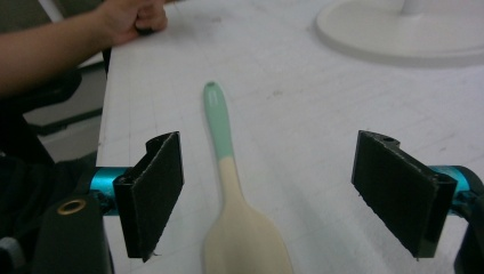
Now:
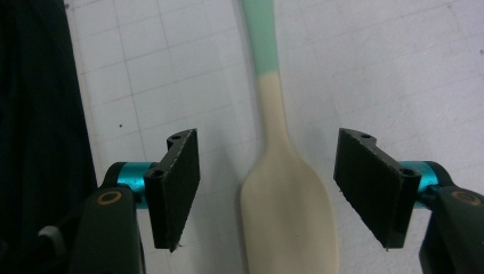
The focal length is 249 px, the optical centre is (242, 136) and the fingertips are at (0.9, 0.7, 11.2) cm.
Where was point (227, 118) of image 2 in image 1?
[198, 192]
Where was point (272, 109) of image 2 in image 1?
[229, 179]
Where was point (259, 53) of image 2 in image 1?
[219, 148]
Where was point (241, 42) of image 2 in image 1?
[208, 146]
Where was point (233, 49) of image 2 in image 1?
[203, 150]
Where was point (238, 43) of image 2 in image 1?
[206, 147]
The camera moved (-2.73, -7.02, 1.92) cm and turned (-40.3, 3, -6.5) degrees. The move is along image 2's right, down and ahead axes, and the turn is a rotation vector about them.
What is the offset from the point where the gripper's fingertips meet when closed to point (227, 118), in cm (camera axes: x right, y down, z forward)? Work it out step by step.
In image 1: (198, 192)
Lens distortion: small
Without the rotation = (198, 192) rotated by (40.3, -3, 6.5) degrees = (183, -2)
Shift in y = -2 - 118 = -120 px
Pixels from centre = -2 - 136 = -138 px
Depth = (focal length * move down - pixels from centre * move ahead) / shift = (249 * (-7.02) - (-138) * 1.92) / (-120) = (-1747.98 - (-264.96)) / (-120) = -1483.02 / (-120) = 12.4 cm
Right of the camera = (x - centre x) * depth / focal length = (227 - 242) * 12.4 / 249 = -0.7 cm
Down from the camera = (y - centre y) * depth / focal length = (118 - 136) * 12.4 / 249 = -0.9 cm
Offset = (right, down, depth) - fingertips = (-0.7, -0.9, 12.4) - (0.9, 0.7, 11.2) = (-1.6, -1.6, 1.2) cm
If I closed now, would that point be between the fingertips? no
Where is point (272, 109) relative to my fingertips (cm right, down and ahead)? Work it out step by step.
In image 1: (229, 179)
Lens distortion: small
Without the rotation = (229, 179) rotated by (40.3, -3, 6.5) degrees = (218, -14)
Shift in y = -14 - 109 = -123 px
Pixels from centre = -14 - 136 = -150 px
Depth = (focal length * move down - pixels from centre * move ahead) / shift = (249 * (-7.02) - (-150) * 1.92) / (-123) = (-1747.98 - (-288)) / (-123) = -1459.98 / (-123) = 11.9 cm
Right of the camera = (x - centre x) * depth / focal length = (272 - 242) * 11.9 / 249 = 1.4 cm
Down from the camera = (y - centre y) * depth / focal length = (109 - 136) * 11.9 / 249 = -1.3 cm
Offset = (right, down, depth) - fingertips = (1.4, -1.3, 11.9) - (0.9, 0.7, 11.2) = (0.5, -2.0, 0.7) cm
If I closed now, would that point be between the fingertips? maybe
